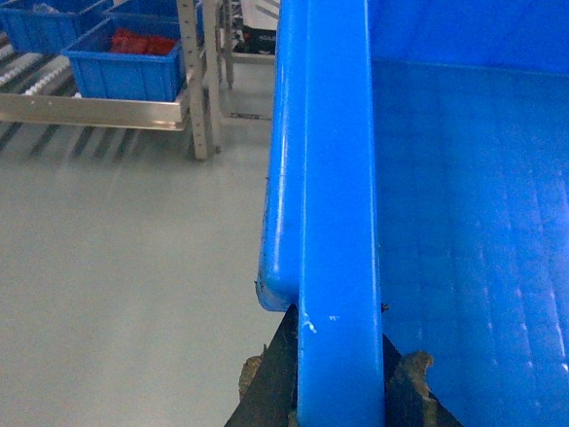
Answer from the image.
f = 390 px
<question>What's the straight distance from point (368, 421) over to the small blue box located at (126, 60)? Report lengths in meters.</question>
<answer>1.528m</answer>
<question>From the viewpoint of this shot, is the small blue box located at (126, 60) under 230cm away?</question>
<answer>yes</answer>
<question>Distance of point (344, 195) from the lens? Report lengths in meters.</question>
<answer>0.078m</answer>
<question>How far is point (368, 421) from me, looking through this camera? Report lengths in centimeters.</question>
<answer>6.5cm</answer>
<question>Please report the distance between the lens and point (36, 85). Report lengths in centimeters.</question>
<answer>156.3cm</answer>
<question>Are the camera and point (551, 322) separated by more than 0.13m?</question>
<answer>yes</answer>
